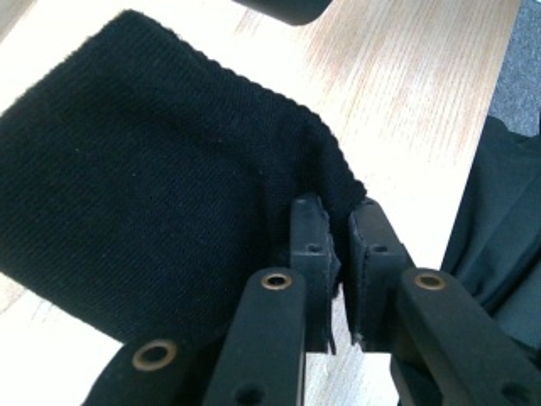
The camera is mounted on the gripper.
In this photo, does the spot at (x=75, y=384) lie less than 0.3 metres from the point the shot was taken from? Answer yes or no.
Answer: yes
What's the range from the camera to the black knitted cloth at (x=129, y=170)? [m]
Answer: approximately 0.078 metres
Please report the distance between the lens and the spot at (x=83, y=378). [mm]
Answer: approximately 114 millimetres
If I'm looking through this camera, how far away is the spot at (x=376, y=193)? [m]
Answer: approximately 0.132 metres
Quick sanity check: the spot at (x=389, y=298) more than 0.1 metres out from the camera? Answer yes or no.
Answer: no
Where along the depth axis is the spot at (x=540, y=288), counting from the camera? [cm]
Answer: approximately 18.0 centimetres
